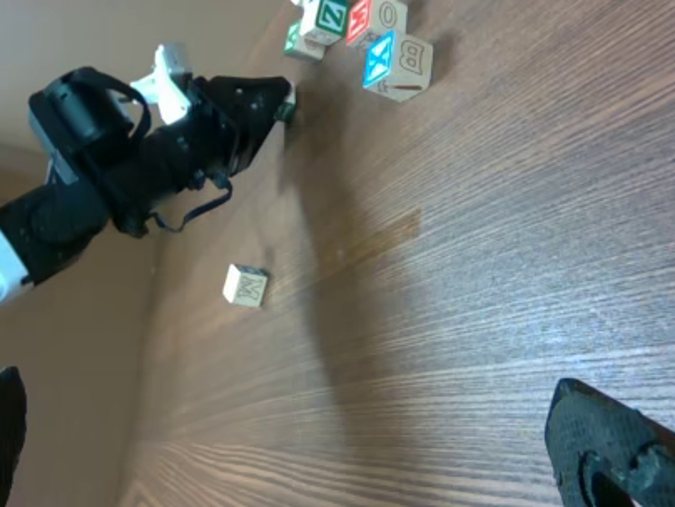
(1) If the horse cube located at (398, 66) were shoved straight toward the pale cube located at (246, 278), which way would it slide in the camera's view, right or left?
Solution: Left
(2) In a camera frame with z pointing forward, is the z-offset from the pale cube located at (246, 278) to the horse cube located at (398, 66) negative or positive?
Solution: Negative
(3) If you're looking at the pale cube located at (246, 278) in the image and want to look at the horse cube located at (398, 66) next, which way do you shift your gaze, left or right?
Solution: Right
